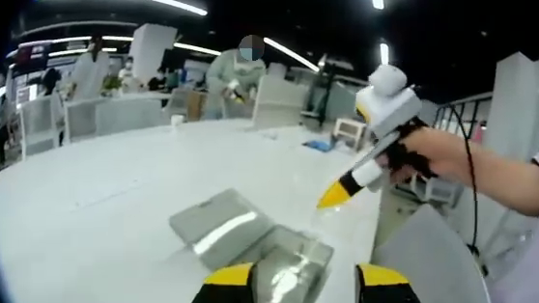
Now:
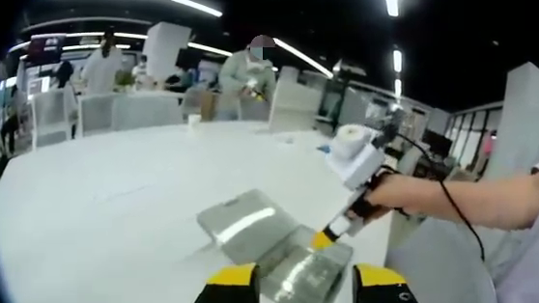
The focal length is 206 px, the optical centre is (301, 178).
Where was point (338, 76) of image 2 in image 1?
[323, 70]
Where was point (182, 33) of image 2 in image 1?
[167, 33]
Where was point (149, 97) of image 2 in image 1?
[132, 101]
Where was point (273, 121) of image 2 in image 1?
[258, 118]
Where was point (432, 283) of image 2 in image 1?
[420, 282]
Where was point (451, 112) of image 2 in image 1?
[440, 103]
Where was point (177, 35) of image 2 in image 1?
[162, 35]
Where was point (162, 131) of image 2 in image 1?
[146, 134]
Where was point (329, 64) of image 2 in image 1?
[315, 59]
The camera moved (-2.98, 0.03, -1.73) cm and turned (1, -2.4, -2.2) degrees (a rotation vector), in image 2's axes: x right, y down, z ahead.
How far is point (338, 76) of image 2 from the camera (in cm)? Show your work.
Same point in image 1: (323, 70)
Lens distortion: too large to triangulate
Depth by eye ≈ 207.1 cm
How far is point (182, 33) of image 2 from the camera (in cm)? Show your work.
Same point in image 1: (167, 33)
Lens distortion: too large to triangulate
Depth by eye ≈ 361.3 cm
